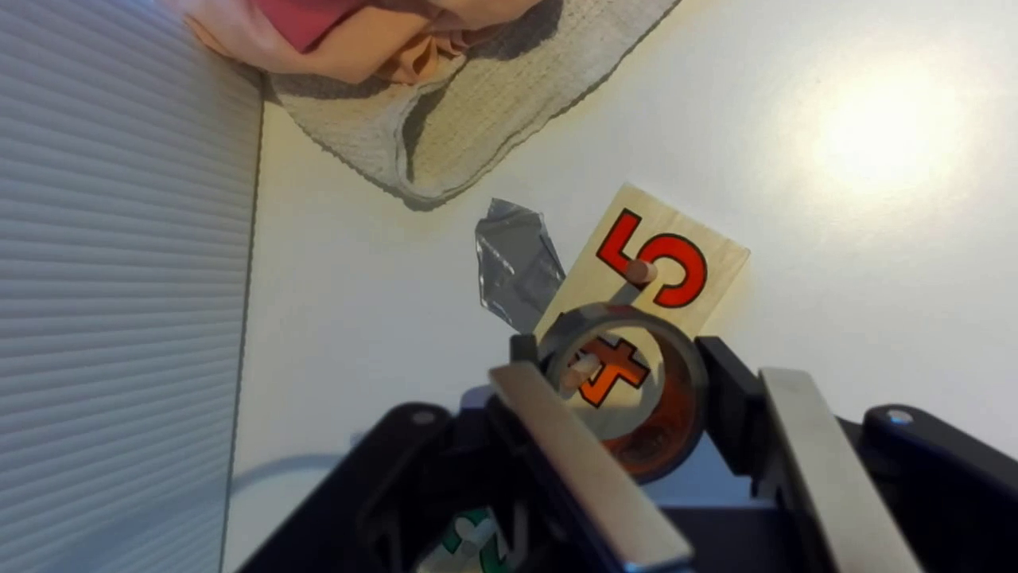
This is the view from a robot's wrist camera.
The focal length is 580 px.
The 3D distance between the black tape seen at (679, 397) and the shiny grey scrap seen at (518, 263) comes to 10.4 cm.
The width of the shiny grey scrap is 4.3 cm.
